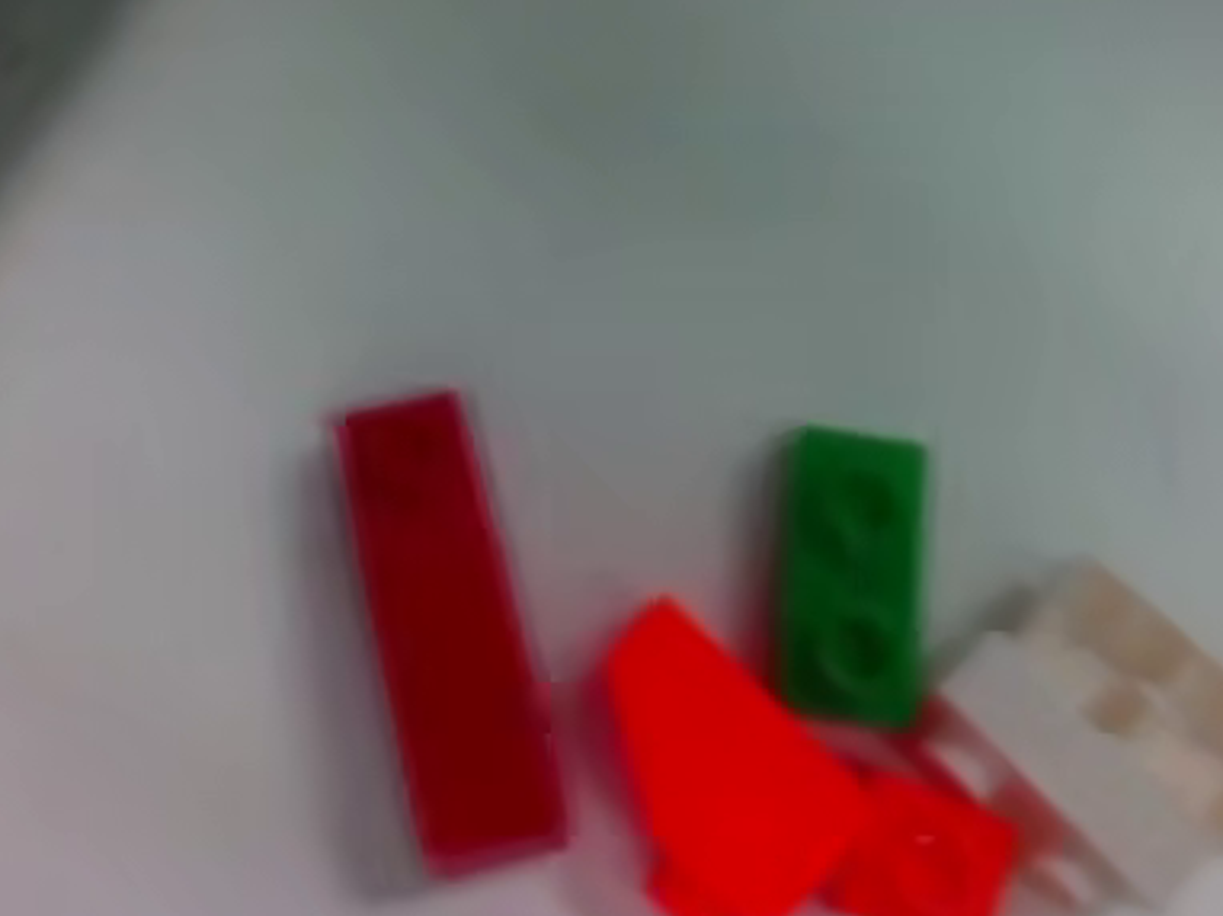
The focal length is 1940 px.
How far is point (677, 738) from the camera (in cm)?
20.1
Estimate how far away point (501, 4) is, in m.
0.234
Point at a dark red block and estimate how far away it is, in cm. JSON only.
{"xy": [443, 667], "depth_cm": 20.1}
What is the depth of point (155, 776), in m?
0.207
